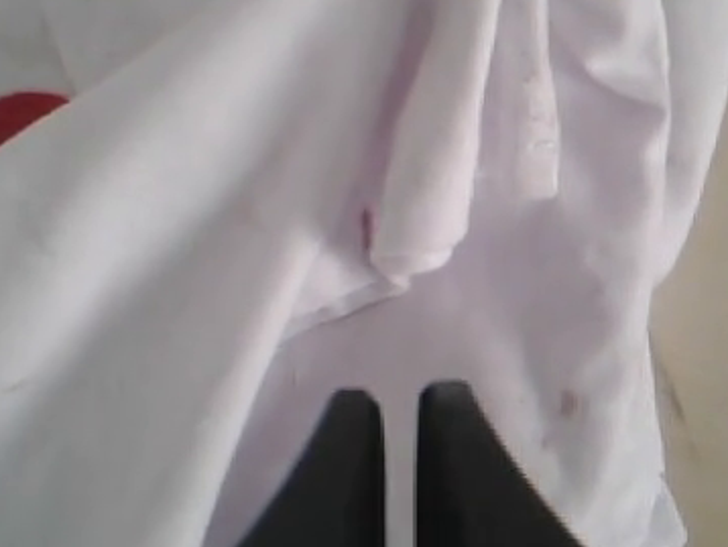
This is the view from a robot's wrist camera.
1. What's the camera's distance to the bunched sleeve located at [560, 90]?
I'd estimate 0.191 m.
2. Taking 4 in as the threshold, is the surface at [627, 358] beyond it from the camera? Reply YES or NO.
YES
